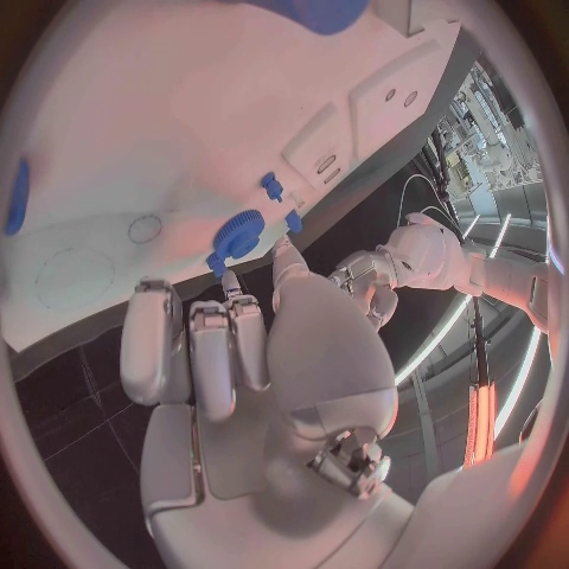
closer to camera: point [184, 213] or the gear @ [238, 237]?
Looks like point [184, 213].
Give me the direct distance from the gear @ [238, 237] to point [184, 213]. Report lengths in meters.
Roughly 0.067 m.
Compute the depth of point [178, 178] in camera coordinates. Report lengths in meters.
0.071 m from the camera.
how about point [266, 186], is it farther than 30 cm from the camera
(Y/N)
N
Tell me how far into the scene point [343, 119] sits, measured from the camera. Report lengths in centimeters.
About 9.9 cm.
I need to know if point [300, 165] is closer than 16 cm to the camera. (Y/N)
Y
